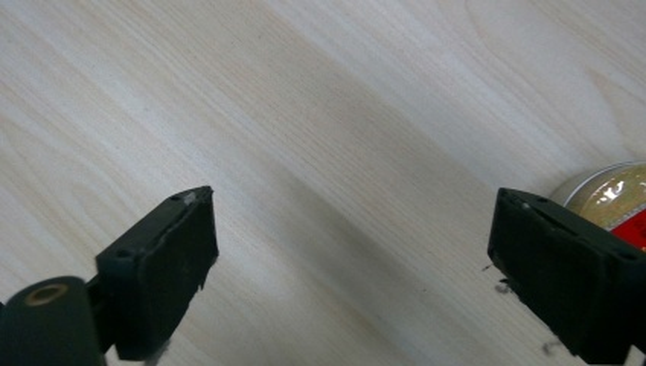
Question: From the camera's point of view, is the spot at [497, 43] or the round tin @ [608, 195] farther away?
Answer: spot at [497, 43]

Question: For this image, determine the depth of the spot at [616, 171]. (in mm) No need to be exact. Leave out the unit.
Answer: 126

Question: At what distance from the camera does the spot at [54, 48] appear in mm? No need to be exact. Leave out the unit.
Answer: 157

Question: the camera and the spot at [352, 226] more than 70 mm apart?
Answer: Yep

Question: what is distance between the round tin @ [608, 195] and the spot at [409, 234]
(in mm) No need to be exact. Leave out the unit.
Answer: 76

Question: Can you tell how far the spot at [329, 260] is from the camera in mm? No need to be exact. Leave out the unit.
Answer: 151

